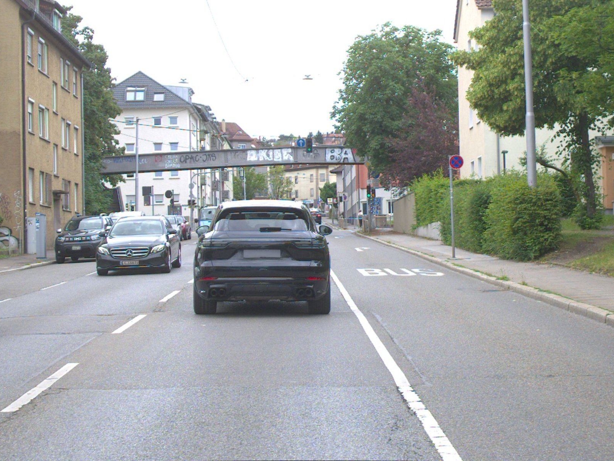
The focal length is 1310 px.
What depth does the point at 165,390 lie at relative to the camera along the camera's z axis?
1149 cm

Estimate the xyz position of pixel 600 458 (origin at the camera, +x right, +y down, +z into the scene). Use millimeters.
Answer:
(1819, 1403, 8151)

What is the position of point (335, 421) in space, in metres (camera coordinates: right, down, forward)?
(0.21, 1.38, 9.59)

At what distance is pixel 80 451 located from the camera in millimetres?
8505

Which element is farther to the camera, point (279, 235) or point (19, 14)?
point (19, 14)

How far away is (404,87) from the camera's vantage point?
2938 inches

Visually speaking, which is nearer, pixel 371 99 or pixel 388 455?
pixel 388 455

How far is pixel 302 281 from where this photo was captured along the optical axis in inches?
701

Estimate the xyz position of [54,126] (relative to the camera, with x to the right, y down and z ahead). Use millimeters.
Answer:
(-10944, -4476, 56949)

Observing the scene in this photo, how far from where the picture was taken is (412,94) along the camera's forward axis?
249 feet

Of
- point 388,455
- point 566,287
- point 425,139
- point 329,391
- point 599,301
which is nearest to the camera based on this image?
point 388,455

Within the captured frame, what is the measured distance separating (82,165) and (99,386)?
5305cm

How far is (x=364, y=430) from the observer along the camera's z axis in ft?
30.0

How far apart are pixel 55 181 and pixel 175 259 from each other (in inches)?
970

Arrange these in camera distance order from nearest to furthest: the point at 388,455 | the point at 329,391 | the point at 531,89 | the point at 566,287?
the point at 388,455, the point at 329,391, the point at 566,287, the point at 531,89

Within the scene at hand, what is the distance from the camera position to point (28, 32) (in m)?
52.0

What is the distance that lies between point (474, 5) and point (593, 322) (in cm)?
4910

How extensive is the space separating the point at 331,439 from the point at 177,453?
3.74 ft

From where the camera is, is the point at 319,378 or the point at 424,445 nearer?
the point at 424,445

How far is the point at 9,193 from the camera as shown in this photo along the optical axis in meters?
51.9

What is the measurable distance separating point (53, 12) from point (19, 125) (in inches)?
527

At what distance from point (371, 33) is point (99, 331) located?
61.4m

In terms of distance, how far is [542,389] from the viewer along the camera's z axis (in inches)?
441
